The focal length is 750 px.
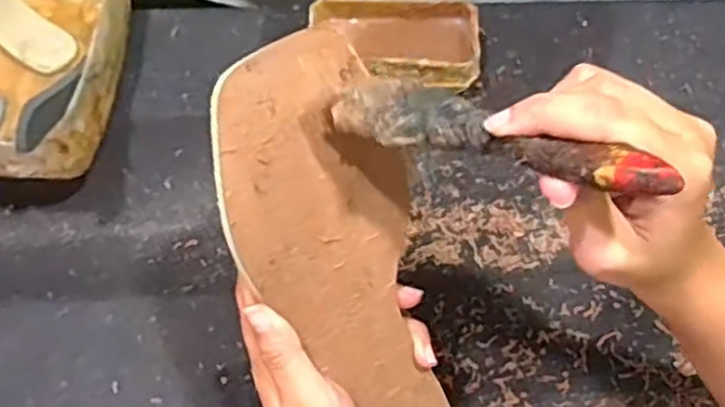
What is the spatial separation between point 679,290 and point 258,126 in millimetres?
192

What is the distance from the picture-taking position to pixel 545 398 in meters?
0.48

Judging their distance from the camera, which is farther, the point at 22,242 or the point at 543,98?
the point at 22,242

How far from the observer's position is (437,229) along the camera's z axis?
55.8 cm

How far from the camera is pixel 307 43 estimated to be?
332mm

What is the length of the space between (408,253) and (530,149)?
300 mm

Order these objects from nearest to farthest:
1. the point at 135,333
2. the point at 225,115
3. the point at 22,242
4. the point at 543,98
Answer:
the point at 543,98
the point at 225,115
the point at 135,333
the point at 22,242

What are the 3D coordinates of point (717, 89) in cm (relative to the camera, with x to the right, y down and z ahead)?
(28.4, -9.2, 55.9)

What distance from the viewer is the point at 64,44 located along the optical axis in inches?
24.30

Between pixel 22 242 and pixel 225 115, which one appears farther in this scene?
pixel 22 242

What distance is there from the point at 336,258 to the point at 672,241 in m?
0.15

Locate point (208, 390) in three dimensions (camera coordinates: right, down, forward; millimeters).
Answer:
(-97, 122, 512)

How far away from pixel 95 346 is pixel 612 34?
44.6 centimetres

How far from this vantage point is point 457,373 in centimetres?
49.0

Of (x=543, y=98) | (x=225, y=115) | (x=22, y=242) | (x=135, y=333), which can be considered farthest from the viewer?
(x=22, y=242)

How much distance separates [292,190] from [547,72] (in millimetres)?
321

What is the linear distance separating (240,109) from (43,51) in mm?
360

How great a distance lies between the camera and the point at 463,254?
0.54 m

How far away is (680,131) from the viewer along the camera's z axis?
254 millimetres

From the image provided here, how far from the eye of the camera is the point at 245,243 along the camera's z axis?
13.12 inches

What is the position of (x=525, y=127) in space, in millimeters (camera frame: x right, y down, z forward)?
(56, -26, 250)

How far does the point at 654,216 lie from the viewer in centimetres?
25.9
